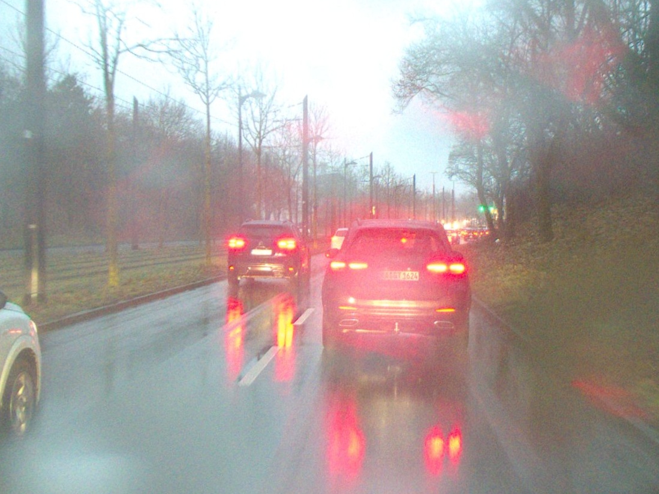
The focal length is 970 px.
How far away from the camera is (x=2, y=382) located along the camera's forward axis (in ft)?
20.5

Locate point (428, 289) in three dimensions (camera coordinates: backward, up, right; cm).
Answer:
(-1118, -47, 114)

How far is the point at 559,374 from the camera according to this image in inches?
407

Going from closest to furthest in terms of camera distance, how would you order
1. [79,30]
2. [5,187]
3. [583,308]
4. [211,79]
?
[583,308] → [79,30] → [211,79] → [5,187]

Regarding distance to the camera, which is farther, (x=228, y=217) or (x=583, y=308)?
(x=228, y=217)

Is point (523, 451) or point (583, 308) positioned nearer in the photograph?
point (523, 451)

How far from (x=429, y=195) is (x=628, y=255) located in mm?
6730

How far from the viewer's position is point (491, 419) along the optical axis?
10929 millimetres

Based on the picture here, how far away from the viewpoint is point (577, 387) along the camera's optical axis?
944 centimetres

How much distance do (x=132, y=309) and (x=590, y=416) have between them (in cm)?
1083

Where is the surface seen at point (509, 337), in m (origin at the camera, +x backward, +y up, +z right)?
(-10.99, -0.99, 2.07)

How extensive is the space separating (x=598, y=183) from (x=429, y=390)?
19.8 meters

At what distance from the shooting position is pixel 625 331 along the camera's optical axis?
36.9 feet

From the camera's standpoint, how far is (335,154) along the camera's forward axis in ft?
36.9

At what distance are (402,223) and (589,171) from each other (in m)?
22.8

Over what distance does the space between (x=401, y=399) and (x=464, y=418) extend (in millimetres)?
747

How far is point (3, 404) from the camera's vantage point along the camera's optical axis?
19.0 ft

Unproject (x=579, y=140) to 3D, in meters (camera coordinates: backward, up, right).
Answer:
(-29.48, 3.14, 7.74)

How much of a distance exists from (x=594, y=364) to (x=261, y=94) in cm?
3264

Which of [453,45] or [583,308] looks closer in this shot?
[583,308]

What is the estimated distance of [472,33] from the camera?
2910 cm

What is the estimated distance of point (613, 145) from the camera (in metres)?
28.0

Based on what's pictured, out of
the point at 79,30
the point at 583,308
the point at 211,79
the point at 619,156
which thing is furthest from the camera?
the point at 211,79
